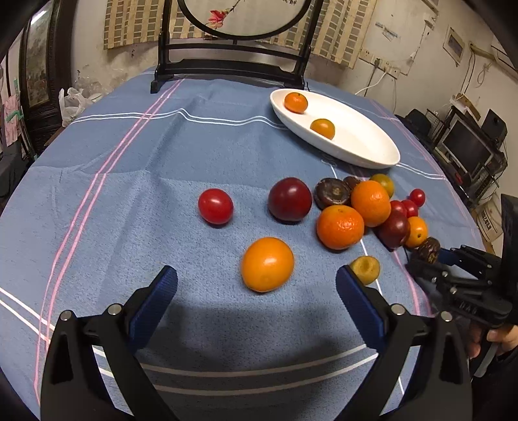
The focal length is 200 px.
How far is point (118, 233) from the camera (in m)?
0.137
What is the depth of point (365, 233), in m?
0.187
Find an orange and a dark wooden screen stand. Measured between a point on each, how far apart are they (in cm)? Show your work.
Orange: pixel (267, 264), depth ≈ 11.9 cm
Dark wooden screen stand: pixel (232, 69), depth ≈ 38.9 cm
Offset across the image ≈ 38.4 cm
Depth offset = 38.9 - 11.9 = 27.0 cm
Distance = √(offset across the image² + depth offset²) = √(38.4² + 27.0²) = 46.9 cm
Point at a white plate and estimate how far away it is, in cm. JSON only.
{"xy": [362, 147], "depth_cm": 31.1}
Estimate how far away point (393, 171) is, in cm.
29.6
